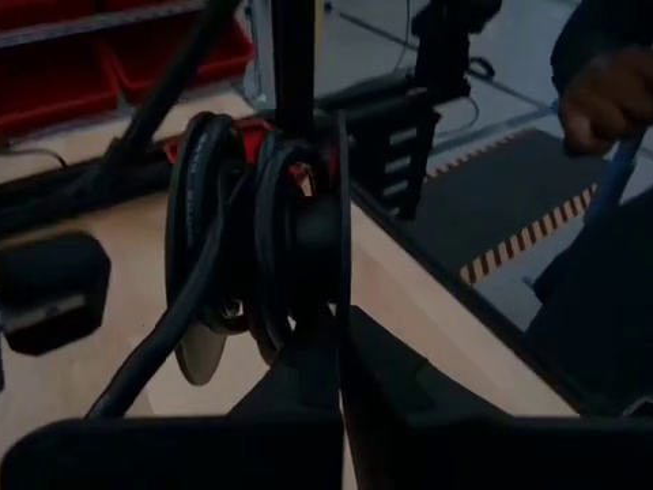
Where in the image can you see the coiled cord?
(256, 232)

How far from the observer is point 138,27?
1594 millimetres

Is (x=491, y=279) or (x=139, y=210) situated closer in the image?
(x=139, y=210)

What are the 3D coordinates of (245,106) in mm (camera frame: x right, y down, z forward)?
(-112, -189, 598)

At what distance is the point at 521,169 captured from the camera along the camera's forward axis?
73.88 inches

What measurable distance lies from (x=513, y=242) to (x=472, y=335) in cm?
130.7

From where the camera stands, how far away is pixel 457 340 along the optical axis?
1.109 ft

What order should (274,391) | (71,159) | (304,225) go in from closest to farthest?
(274,391)
(304,225)
(71,159)

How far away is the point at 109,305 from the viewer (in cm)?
35.3

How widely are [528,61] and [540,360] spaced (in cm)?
293.0

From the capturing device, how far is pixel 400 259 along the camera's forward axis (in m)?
0.401

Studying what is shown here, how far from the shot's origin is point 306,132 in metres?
0.517

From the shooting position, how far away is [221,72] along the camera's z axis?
1790 millimetres

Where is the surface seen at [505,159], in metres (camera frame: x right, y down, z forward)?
(0.760, -0.363, 1.930)

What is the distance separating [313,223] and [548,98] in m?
2.665

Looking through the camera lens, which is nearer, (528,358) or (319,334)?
(319,334)

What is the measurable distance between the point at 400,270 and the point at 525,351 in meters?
0.116

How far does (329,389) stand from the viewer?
0.065 m
